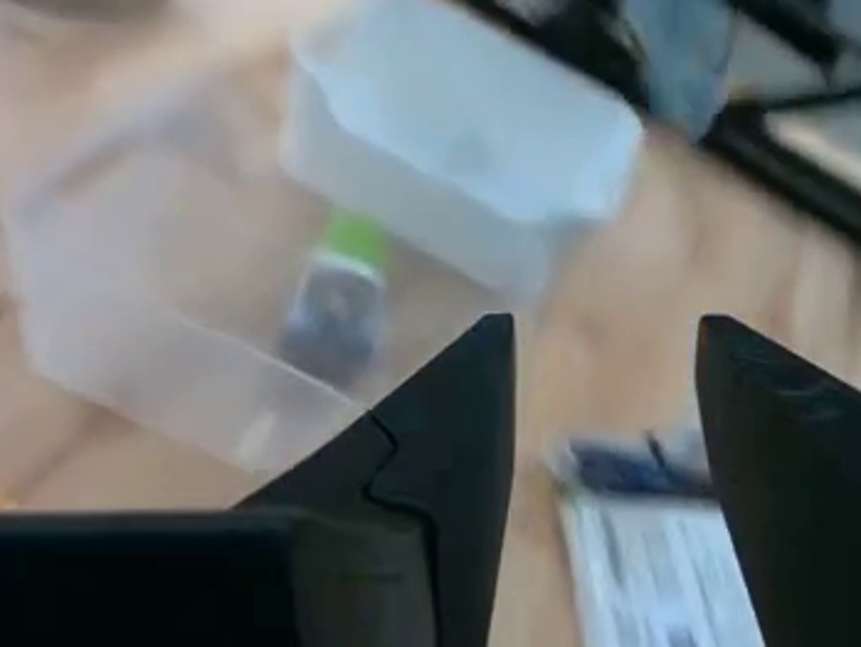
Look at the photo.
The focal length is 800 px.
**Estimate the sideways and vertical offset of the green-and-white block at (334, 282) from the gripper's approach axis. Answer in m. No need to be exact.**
0.10 m left, then 0.09 m down

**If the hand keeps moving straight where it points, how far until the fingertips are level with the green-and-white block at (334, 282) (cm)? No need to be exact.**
22 cm

